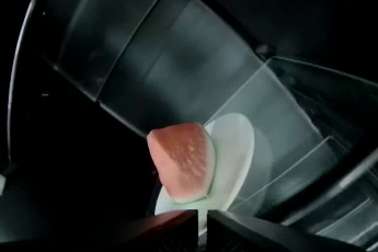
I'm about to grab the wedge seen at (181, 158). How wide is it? To fit around the wedge seen at (181, 158), the fingers should spread 5.5 cm.
